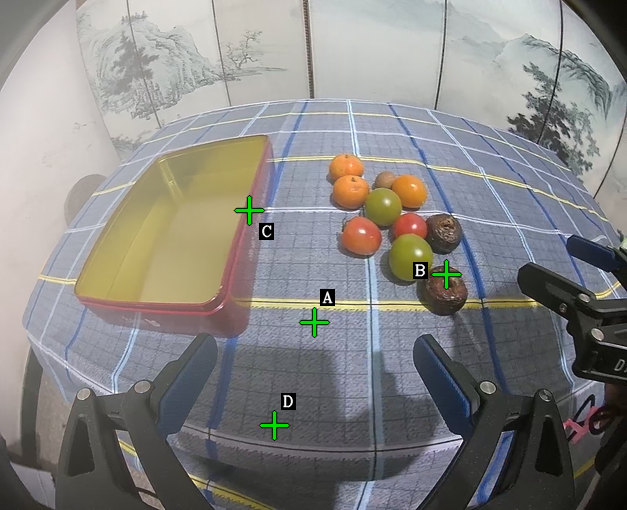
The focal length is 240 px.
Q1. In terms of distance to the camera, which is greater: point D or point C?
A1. point C

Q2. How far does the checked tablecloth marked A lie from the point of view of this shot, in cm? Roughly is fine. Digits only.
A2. 17

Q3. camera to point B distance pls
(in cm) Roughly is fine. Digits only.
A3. 17

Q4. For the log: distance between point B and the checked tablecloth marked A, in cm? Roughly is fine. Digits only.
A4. 11

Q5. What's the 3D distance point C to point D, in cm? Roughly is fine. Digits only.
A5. 16

